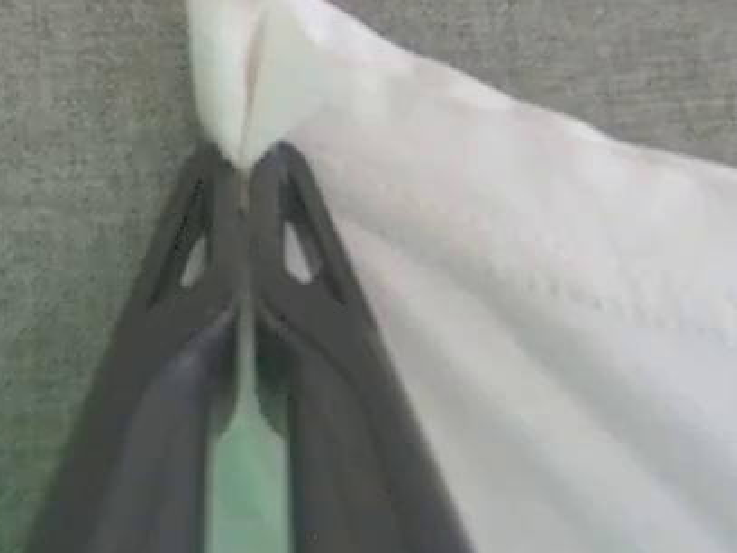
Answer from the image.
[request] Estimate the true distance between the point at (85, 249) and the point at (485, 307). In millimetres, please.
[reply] Around 46 mm, point to point.
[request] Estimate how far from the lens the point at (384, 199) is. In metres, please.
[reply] It's 0.105 m away.
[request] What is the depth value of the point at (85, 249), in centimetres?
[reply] The depth is 9.7 cm.
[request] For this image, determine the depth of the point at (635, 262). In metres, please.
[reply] It's 0.109 m away.
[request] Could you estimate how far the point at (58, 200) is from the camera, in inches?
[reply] Looks like 3.8 in.
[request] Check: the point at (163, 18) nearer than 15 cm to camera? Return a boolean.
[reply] true
